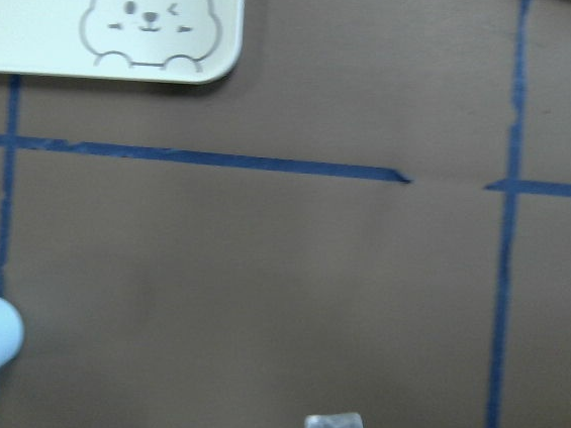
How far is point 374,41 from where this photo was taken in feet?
1.177

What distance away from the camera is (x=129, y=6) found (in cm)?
37.7

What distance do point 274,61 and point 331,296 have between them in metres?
0.188

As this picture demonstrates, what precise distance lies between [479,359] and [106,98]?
35.4 cm

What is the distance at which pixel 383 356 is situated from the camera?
1.162 ft

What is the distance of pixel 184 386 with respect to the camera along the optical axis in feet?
1.207

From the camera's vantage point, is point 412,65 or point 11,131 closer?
point 412,65

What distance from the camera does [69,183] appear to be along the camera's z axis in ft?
1.246

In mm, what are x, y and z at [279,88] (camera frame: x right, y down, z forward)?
(-5, -98, 365)

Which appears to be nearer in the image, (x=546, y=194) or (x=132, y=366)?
(x=546, y=194)

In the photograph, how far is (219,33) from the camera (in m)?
0.369

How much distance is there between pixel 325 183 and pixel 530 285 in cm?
17.1

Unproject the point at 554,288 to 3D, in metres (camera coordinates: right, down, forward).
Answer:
(0.200, 0.055, 0.343)

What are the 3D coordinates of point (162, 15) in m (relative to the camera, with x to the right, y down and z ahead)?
(-0.098, -0.158, 0.374)

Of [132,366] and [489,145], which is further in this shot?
[132,366]

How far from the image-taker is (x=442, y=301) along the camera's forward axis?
0.351 metres

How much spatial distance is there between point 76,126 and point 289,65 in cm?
17.8

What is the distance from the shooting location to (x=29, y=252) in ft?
1.254

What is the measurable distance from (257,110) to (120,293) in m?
0.181

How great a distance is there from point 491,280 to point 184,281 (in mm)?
236

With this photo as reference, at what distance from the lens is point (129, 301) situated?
0.374 meters
